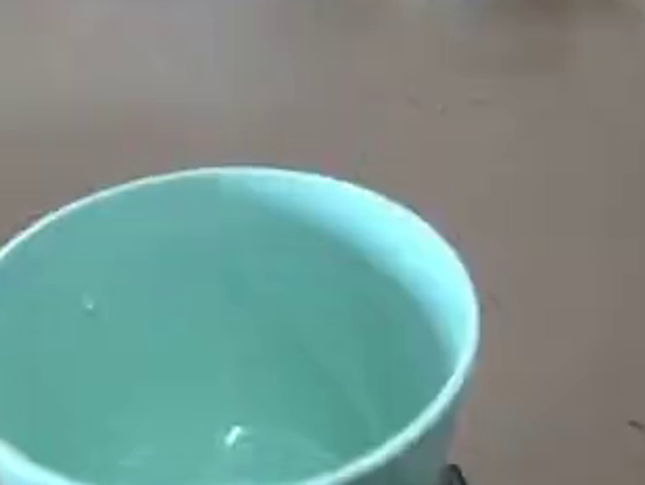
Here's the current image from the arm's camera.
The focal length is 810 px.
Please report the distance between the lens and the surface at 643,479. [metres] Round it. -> 0.19 metres.
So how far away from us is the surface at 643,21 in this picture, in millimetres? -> 465 millimetres.
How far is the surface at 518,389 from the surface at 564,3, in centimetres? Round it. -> 34 centimetres.
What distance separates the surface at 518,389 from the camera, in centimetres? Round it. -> 22 centimetres.
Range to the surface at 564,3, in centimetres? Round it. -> 49 centimetres.
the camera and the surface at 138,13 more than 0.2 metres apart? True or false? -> True.
